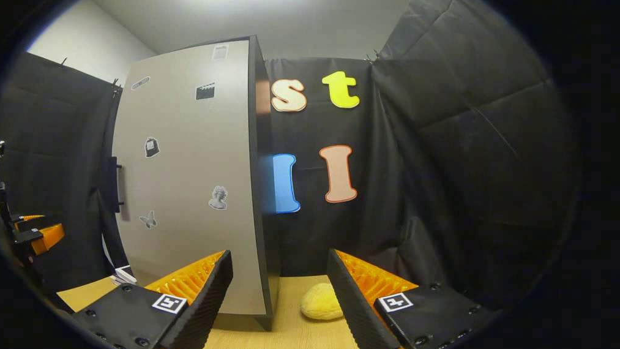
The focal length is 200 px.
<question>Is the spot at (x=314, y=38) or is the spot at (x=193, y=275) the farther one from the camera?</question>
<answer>The spot at (x=314, y=38)</answer>
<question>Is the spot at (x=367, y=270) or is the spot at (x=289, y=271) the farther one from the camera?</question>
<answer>The spot at (x=289, y=271)</answer>
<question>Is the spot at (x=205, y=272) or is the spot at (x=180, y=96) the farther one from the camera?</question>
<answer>The spot at (x=180, y=96)</answer>
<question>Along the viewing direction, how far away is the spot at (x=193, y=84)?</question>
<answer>28.1 cm</answer>
